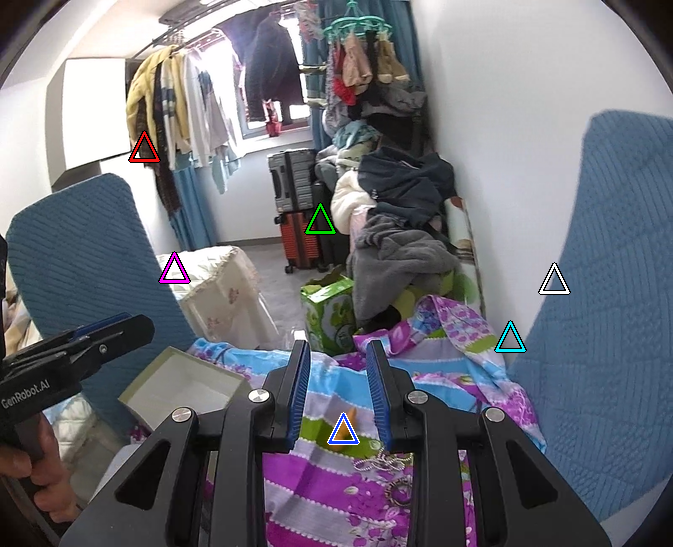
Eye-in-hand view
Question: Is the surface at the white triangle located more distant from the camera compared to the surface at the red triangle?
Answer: no

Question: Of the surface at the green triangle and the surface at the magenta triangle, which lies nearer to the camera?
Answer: the surface at the magenta triangle

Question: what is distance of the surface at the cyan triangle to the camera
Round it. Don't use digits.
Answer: fifty-four centimetres

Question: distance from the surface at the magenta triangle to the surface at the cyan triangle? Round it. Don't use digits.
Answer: one hundred three centimetres

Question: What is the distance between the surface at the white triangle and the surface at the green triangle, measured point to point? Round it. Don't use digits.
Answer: one hundred thirty-seven centimetres

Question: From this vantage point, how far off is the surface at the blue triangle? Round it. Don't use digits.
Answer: thirty-seven centimetres

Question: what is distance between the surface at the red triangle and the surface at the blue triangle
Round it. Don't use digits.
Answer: one hundred sixty-seven centimetres

